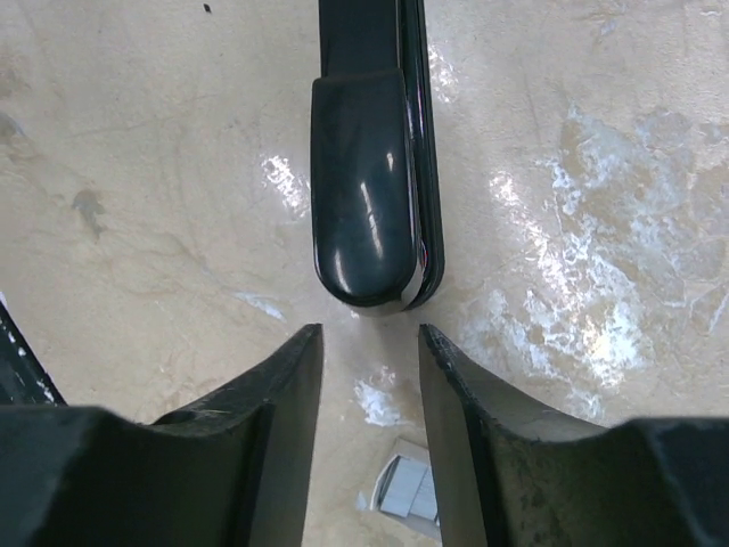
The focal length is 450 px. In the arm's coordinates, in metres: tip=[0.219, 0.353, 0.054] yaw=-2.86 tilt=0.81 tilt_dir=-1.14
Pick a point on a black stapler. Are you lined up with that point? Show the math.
Black stapler: pixel (376, 199)
Spot straight below the gripper: (385, 314)
Gap right in the picture ≈ 0.007 m
Gap up in the picture ≈ 0.041 m
Picture right, in the arm's axes = (cos(yaw), sin(yaw)) = (cos(-2.86), sin(-2.86)) = (-0.961, -0.278)
Picture up, in the arm's axes = (-sin(yaw), cos(yaw)) = (0.278, -0.961)
Move = gap right × picture right + gap up × picture up = 0.007 × (-0.961, -0.278) + 0.041 × (0.278, -0.961) = (0.005, -0.041) m
New position = tip + move = (0.219, 0.353) + (0.005, -0.041) = (0.224, 0.312) m
Length of the move = √(0.005² + (-0.041)²) = 0.041 m
Lined up (within 0.02 m)? 0.041 ≥ 0.02, so no
